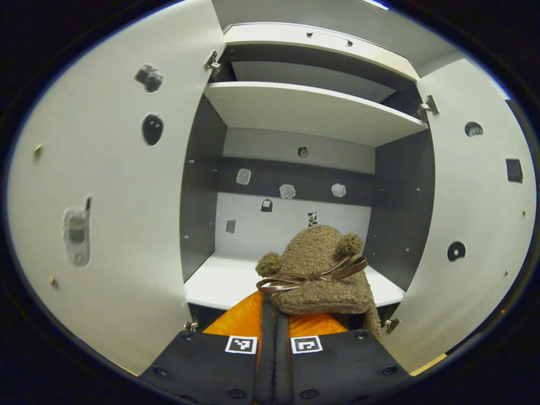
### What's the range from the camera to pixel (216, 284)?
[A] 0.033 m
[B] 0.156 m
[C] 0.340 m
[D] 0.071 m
C

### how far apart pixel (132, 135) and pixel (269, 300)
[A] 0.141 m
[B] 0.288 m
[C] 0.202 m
C

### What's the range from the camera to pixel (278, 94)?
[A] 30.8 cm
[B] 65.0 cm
A

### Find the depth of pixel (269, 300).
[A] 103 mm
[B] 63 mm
A

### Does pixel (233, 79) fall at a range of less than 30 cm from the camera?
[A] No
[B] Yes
A

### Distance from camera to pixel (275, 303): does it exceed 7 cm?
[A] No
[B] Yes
B

